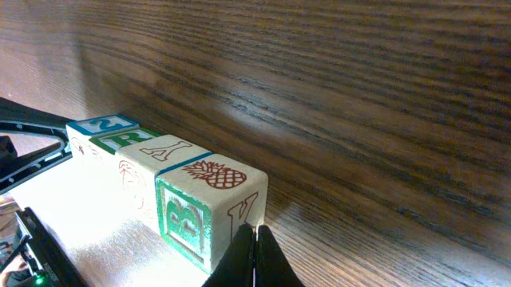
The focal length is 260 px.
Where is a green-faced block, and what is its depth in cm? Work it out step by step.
Position in the image: (110, 143)
Endpoints: (99, 146), (157, 134)
Apparent span = sqrt((157 - 99)^2 + (146 - 134)^2) = 59 px
Real span: about 2.9 cm
Depth = focal length * real span / apparent span = 260 * 2.9 / 59 = 12.8 cm
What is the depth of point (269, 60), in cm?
8.9
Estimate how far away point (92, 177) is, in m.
0.135
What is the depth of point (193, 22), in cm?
10.6
